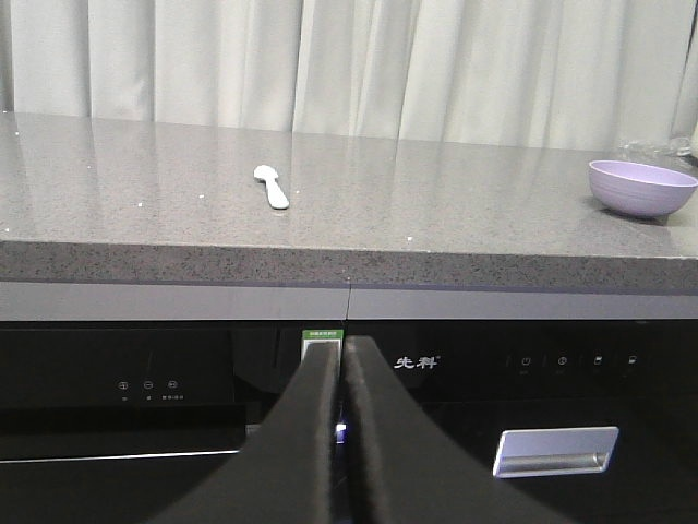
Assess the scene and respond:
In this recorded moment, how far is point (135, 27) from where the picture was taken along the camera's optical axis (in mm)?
1010

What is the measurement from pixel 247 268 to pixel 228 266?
0.018 m

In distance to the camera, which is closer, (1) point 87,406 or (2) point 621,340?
(1) point 87,406

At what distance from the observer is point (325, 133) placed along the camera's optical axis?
1121mm

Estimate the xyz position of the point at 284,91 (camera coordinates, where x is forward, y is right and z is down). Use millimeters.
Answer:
(1092, -107, -298)

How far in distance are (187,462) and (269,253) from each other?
0.811 feet

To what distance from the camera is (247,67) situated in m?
1.055

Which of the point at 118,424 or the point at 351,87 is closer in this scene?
the point at 118,424

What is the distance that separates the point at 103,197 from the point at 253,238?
7.94 inches

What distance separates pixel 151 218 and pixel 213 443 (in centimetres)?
24.9

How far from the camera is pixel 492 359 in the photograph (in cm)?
63.0

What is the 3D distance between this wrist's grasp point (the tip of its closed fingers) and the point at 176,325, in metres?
0.462

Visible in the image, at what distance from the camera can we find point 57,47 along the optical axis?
100.3cm

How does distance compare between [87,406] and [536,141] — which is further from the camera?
[536,141]

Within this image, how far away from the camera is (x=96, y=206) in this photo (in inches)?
22.87

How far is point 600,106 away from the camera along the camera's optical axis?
1.199m

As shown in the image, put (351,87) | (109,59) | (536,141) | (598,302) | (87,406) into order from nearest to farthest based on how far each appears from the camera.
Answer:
(87,406) < (598,302) < (109,59) < (351,87) < (536,141)

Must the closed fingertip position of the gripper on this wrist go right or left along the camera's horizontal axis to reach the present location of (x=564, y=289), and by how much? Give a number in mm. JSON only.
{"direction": "right", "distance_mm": 251}

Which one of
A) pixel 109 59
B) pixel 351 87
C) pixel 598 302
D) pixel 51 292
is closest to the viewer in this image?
pixel 51 292

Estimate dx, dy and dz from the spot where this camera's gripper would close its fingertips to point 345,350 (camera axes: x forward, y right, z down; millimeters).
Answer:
(-10, 1, -7)

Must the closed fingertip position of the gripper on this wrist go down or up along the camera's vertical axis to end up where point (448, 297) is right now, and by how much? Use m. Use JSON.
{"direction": "down", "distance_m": 0.033}

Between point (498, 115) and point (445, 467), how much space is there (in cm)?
119.4

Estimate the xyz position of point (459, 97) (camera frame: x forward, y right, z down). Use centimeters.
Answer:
(116.0, 26.2, -30.2)

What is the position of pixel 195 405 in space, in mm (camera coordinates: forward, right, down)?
(588, -153, 181)

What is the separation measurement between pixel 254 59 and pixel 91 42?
29.8 centimetres

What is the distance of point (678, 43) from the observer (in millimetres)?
1177

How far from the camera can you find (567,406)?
2.213 ft
